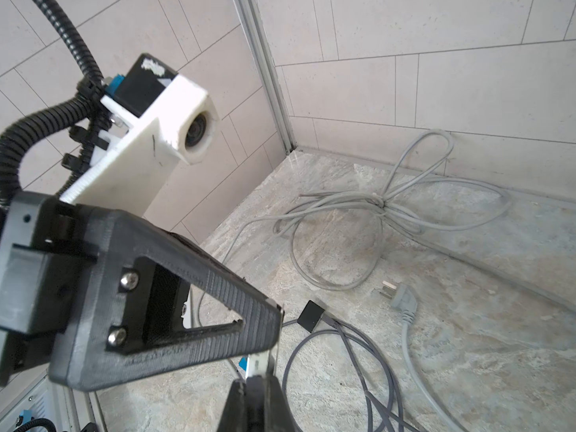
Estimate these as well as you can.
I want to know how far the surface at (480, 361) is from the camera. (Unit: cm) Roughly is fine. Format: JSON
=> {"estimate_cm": 34}
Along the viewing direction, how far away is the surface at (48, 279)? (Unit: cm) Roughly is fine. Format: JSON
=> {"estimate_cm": 8}
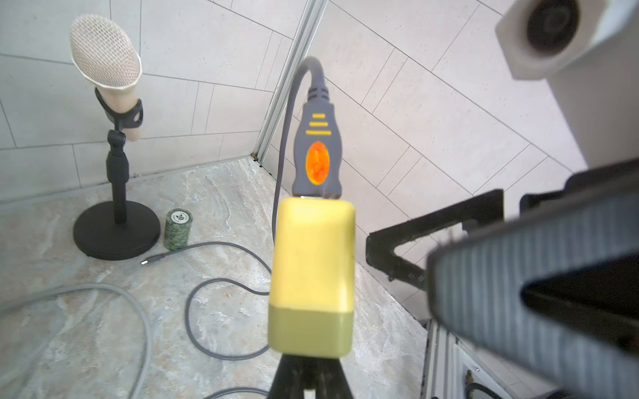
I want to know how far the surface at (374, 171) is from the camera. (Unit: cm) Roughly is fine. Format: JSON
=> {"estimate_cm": 60}
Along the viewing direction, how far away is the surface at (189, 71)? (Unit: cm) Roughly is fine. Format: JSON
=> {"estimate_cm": 43}
